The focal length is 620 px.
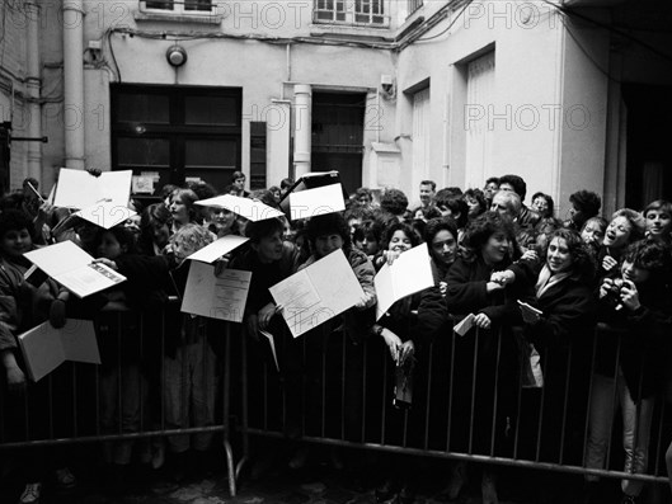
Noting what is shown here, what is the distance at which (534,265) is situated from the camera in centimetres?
360

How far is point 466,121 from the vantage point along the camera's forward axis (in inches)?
372

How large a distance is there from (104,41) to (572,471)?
1086cm

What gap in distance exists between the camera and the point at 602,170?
7.04 m

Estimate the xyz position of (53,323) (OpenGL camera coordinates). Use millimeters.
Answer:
(-1569, -396, -3421)

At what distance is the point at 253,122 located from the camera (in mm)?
11886

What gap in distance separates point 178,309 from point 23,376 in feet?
3.04

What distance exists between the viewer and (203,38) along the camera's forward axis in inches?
458

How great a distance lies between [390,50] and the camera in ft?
40.2

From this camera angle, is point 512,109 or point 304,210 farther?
point 512,109

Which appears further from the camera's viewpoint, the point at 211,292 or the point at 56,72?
the point at 56,72

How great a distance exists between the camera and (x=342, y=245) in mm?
3811

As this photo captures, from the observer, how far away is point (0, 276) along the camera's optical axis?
3496 millimetres

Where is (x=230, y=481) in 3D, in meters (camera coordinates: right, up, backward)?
(-0.63, -1.37, -3.67)

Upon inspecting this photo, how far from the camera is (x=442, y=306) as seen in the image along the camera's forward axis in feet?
11.5

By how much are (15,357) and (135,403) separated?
756 mm

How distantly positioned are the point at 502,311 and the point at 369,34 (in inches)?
387

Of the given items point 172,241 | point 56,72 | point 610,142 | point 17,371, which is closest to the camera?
point 17,371

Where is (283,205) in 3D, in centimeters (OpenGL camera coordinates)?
(-35, 31, -410)

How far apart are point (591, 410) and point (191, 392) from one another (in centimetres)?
245

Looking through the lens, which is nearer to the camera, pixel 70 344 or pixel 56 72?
pixel 70 344

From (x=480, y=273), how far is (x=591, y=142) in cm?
410

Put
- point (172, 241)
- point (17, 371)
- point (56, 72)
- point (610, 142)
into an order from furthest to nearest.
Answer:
point (56, 72)
point (610, 142)
point (172, 241)
point (17, 371)
